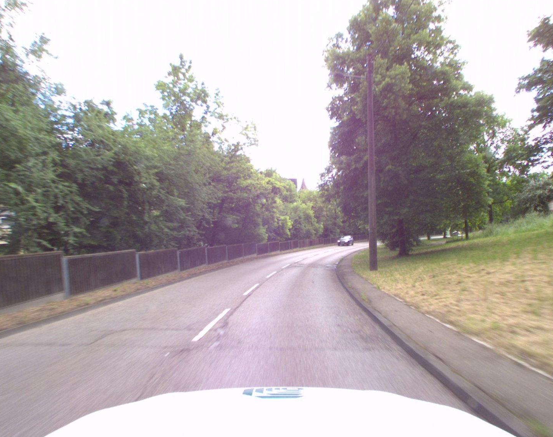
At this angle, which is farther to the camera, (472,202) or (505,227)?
(505,227)

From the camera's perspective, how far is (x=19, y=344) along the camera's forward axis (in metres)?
5.77

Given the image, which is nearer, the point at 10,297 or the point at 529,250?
the point at 10,297

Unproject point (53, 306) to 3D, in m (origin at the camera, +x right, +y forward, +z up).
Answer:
(-4.99, 8.10, -1.95)

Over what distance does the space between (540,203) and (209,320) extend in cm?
4569

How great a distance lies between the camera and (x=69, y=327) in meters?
7.00

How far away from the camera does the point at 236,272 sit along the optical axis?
792 inches

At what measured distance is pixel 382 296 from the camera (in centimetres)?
1004

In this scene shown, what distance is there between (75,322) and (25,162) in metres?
13.0

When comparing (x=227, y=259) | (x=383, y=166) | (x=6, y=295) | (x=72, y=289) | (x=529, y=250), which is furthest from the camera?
(x=227, y=259)

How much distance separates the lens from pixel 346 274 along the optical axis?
57.4ft

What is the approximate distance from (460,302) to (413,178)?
15.6 m

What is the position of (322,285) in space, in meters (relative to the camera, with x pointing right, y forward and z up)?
(1.73, 14.07, -2.54)

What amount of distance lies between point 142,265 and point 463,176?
58.1 feet

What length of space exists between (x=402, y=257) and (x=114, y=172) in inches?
666

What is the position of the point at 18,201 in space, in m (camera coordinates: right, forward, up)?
(-10.63, 15.20, 0.67)

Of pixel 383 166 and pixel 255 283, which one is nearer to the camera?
pixel 255 283

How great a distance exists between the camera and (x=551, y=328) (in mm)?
5323

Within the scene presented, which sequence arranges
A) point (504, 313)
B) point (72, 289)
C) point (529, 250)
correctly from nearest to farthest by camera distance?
point (504, 313) < point (72, 289) < point (529, 250)

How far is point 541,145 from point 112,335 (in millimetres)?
23632

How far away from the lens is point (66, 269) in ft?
29.5

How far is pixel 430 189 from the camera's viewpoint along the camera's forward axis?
73.7 ft

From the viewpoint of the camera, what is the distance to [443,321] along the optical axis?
265 inches
